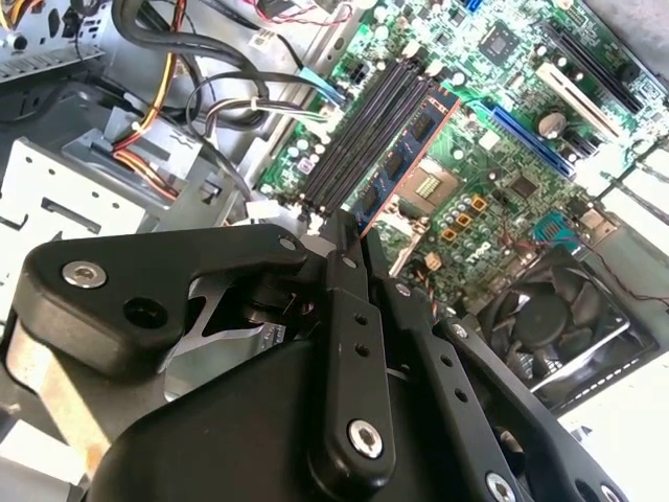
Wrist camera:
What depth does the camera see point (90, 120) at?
286 millimeters

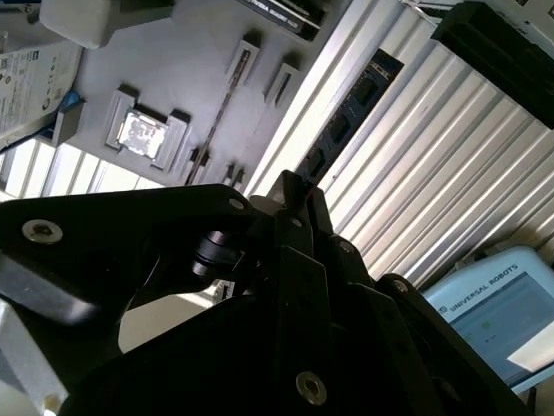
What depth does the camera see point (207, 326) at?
76 millimeters

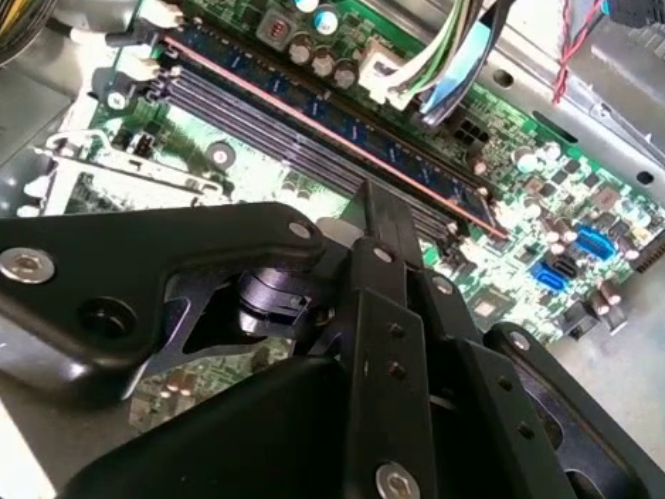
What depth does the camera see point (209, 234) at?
97 millimeters

